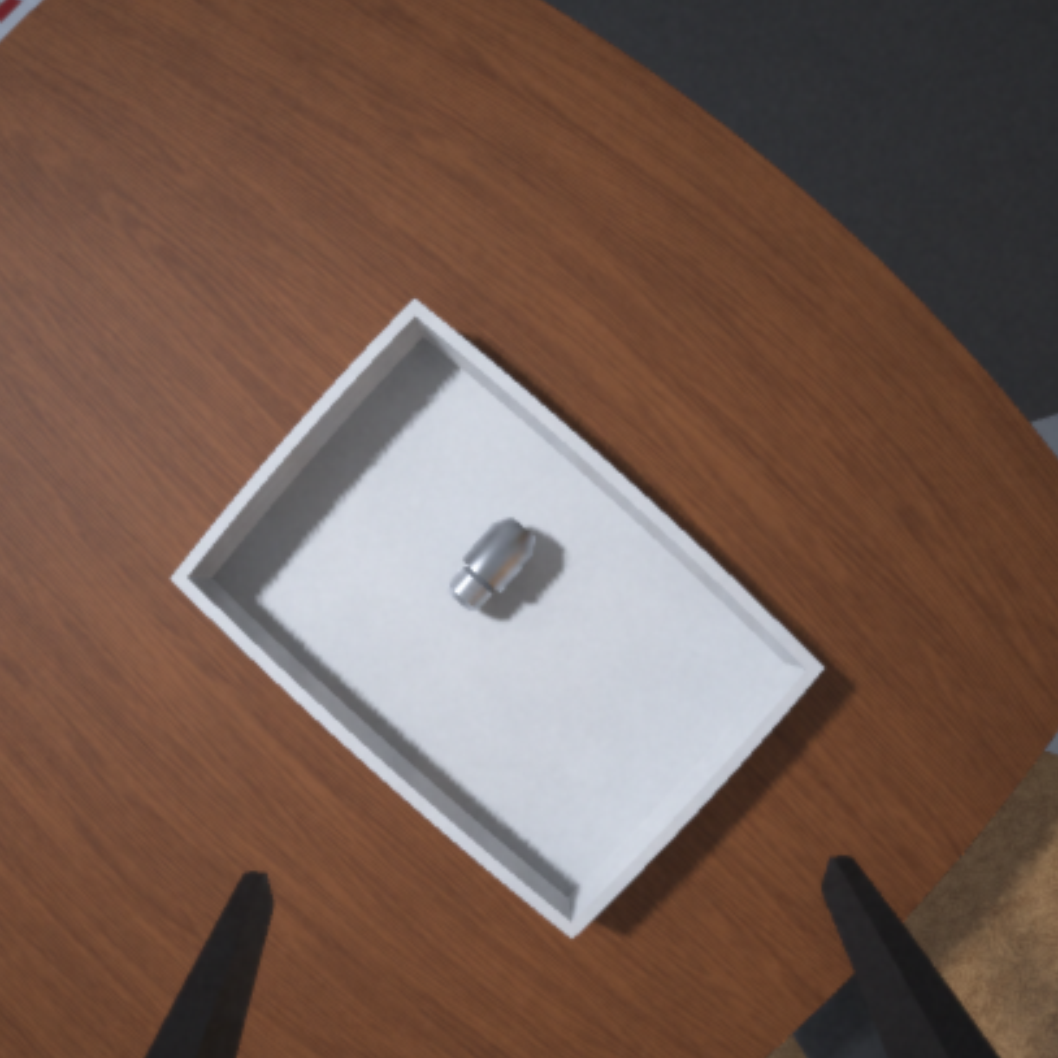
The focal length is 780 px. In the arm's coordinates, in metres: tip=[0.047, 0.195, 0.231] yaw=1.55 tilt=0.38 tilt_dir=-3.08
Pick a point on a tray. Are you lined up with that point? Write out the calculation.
Tray: at (518, 684)
Spot straight below the gripper: (534, 716)
Error right in the image ≈ -0.007 m
Error up in the image ≈ 0.014 m
Image right, in the arm's axes = (cos(yaw), sin(yaw)) = (cos(1.55), sin(1.55)) = (0.021, 1.000)
Image up, in the arm's axes = (-sin(yaw), cos(yaw)) = (-1.000, 0.021)
Move = error right × image right + error up × image up = -0.007 × (0.021, 1.000) + 0.014 × (-1.000, 0.021) = (-0.014, -0.007) m
Target = tip + move = (0.047, 0.195) + (-0.014, -0.007) = (0.033, 0.188) m
Distance to move = √((-0.014)² + (-0.007)²) = 0.016 m
Lined up (within 0.02 m)? 0.016 < 0.02, so yes
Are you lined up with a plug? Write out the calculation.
Plug: at (492, 562)
Spot straight below the gripper: (534, 716)
Error right in the image ≈ -0.016 m
Error up in the image ≈ 0.066 m
Image right, in the arm's axes = (cos(yaw), sin(yaw)) = (cos(1.55), sin(1.55)) = (0.021, 1.000)
Image up, in the arm's axes = (-sin(yaw), cos(yaw)) = (-1.000, 0.021)
Move = error right × image right + error up × image up = -0.016 × (0.021, 1.000) + 0.066 × (-1.000, 0.021) = (-0.066, -0.015) m
Target = tip + move = (0.047, 0.195) + (-0.066, -0.015) = (-0.019, 0.180) m
Distance to move = √((-0.066)² + (-0.015)²) = 0.068 m
Lined up (within 0.02 m)? 0.068 ≥ 0.02, so no
